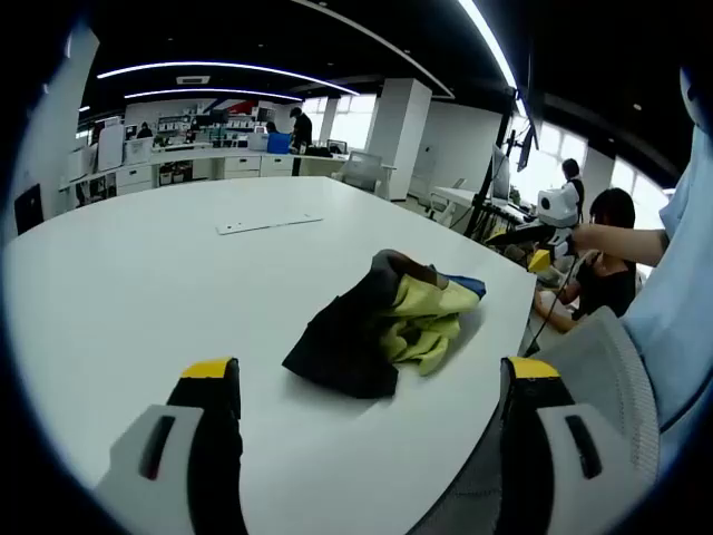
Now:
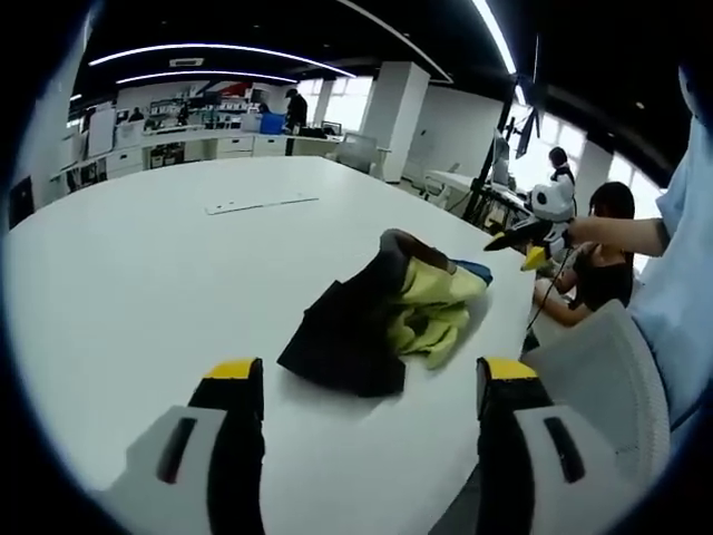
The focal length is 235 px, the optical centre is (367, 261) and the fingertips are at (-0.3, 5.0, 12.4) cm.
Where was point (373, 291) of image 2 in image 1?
[367, 305]
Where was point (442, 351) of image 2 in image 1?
[434, 359]
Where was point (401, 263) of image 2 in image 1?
[393, 280]
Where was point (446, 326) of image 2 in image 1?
[436, 336]
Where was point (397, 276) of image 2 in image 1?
[388, 292]
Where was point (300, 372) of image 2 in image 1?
[303, 375]
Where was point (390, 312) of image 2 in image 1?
[382, 324]
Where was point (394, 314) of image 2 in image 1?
[387, 326]
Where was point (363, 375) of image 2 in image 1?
[359, 379]
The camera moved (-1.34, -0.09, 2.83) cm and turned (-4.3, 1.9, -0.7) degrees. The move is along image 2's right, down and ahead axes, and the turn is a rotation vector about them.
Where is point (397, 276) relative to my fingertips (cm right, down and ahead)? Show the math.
In image 1: (388, 292)
Lens distortion: small
Corrected for the turn = (388, 292) rotated by (4.3, -1.9, 0.7) degrees = (380, 274)
Parallax in x = 380 - 397 = -17 px
Pixels from centre = 380 - 367 = 13 px
Depth = (focal length * move right - pixels from centre * move ahead) / parallax = (235 * (-1.34) - 13 * 2.83) / (-17) = (-314.9 - 36.79) / (-17) = -351.69 / (-17) = 20.7 cm
Right of the camera = (x - centre x) * depth / focal length = (397 - 367) * 20.7 / 235 = 2.6 cm
Down from the camera = (y - centre y) * depth / focal length = (276 - 261) * 20.7 / 235 = 1.3 cm
Offset = (right, down, depth) - fingertips = (2.6, 1.3, 20.7) - (-0.3, 5.0, 12.4) = (2.9, -3.7, 8.3) cm
Between the fingers? no
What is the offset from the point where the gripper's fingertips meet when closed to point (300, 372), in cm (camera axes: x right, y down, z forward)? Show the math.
In image 1: (303, 375)
Lens distortion: too large to triangulate
Depth ≈ 17.3 cm
Right of the camera ≈ -5.6 cm
Down from the camera ≈ 9.2 cm
Offset = (right, down, depth) - fingertips = (-5.6, 9.2, 17.3) - (-0.3, 5.0, 12.4) = (-5.3, 4.2, 4.9) cm
Between the fingers? no
